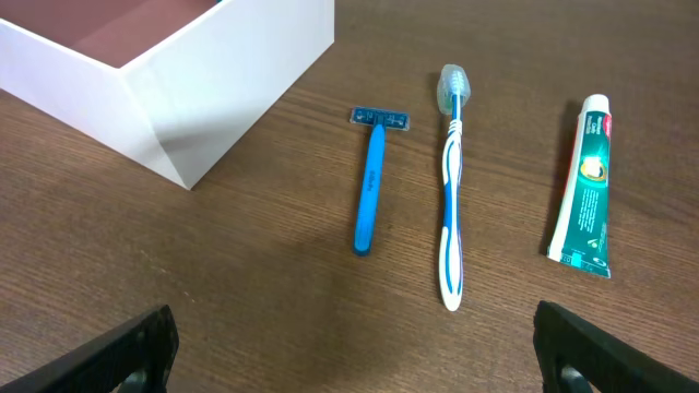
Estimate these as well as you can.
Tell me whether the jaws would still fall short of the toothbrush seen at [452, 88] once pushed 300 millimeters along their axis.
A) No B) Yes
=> A
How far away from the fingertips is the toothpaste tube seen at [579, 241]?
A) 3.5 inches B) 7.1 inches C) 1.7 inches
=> B
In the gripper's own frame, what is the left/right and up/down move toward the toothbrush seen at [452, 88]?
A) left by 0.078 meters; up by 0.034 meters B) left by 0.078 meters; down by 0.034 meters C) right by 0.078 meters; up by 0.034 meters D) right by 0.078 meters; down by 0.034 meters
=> C
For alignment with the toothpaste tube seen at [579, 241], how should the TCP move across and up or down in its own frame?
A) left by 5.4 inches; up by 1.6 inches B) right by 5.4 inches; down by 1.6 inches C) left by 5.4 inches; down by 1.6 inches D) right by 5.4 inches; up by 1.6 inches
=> B
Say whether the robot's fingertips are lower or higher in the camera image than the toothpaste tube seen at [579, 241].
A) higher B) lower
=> B
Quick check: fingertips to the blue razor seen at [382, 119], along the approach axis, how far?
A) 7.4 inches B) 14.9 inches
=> A
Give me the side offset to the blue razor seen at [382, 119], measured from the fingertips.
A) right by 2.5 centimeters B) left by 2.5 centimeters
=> A
